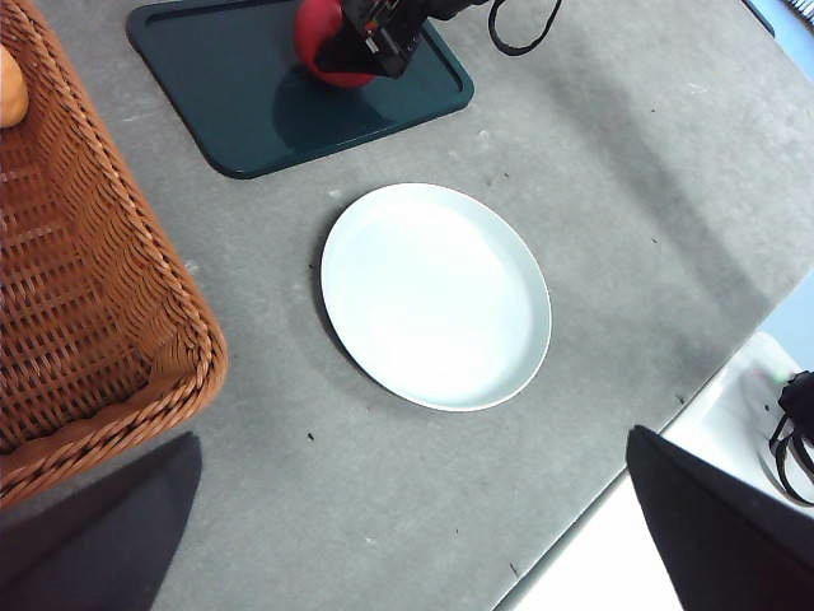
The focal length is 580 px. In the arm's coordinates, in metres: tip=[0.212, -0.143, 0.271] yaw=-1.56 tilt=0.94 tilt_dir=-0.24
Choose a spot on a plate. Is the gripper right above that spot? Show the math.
Plate: pixel (436, 293)
Spot straight below the gripper: (279, 576)
Error right in the image ≈ 0.096 m
Error up in the image ≈ 0.201 m
Image right, in the arm's axes = (cos(yaw), sin(yaw)) = (cos(-1.56), sin(-1.56)) = (0.011, -1.000)
Image up, in the arm's axes = (-sin(yaw), cos(yaw)) = (1.000, 0.011)
Move = error right × image right + error up × image up = 0.096 × (0.011, -1.000) + 0.201 × (1.000, 0.011) = (0.202, -0.094) m
Goal = tip + move = (0.212, -0.143) + (0.202, -0.094) = (0.414, -0.237) m
Length of the move = √(0.202² + (-0.094)²) = 0.223 m
Lined up (within 0.02 m)? 0.223 ≥ 0.02, so no
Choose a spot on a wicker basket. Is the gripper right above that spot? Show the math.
Wicker basket: pixel (115, 346)
Spot straight below the gripper: (279, 576)
Error right in the image ≈ -0.111 m
Error up in the image ≈ 0.118 m
Image right, in the arm's axes = (cos(yaw), sin(yaw)) = (cos(-1.56), sin(-1.56)) = (0.011, -1.000)
Image up, in the arm's axes = (-sin(yaw), cos(yaw)) = (1.000, 0.011)
Move = error right × image right + error up × image up = -0.111 × (0.011, -1.000) + 0.118 × (1.000, 0.011) = (0.117, 0.112) m
Goal = tip + move = (0.212, -0.143) + (0.117, 0.112) = (0.329, -0.031) m
Length of the move = √(0.117² + 0.112²) = 0.162 m
Lined up (within 0.02 m)? 0.162 ≥ 0.02, so no
